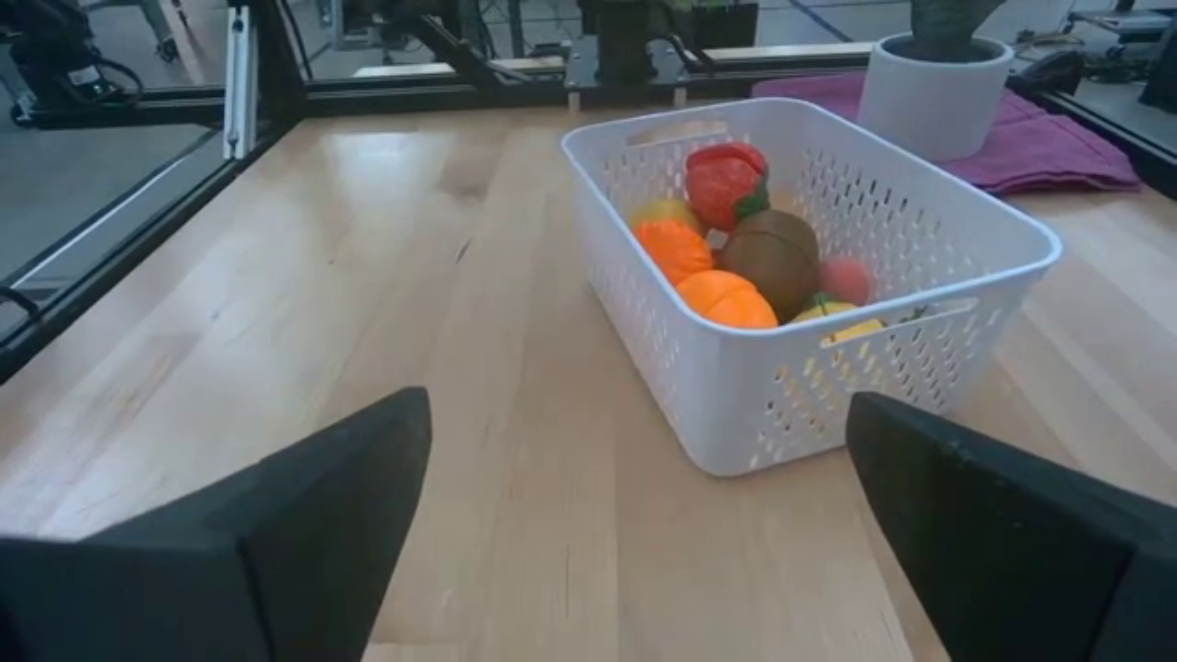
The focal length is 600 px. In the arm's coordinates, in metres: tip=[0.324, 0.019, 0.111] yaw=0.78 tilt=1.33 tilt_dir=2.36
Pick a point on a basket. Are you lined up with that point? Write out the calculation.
Basket: pixel (749, 387)
Spot straight below the gripper: below the picture
Error right in the picture ≈ 0.042 m
Error up in the picture ≈ 0.079 m
Picture right, in the arm's axes = (cos(yaw), sin(yaw)) = (cos(0.78), sin(0.78)) = (0.711, 0.703)
Picture up, in the arm's axes = (-sin(yaw), cos(yaw)) = (-0.703, 0.711)
Move = error right · picture right + error up · picture up = 0.042 · (0.711, 0.703) + 0.079 · (-0.703, 0.711) = (-0.026, 0.086) m
Goal = tip + move = (0.324, 0.019) + (-0.026, 0.086) = (0.298, 0.105) m
Distance to move = √((-0.026)² + 0.086²) = 0.090 m
Lined up (within 0.02 m)? 0.090 ≥ 0.02, so no
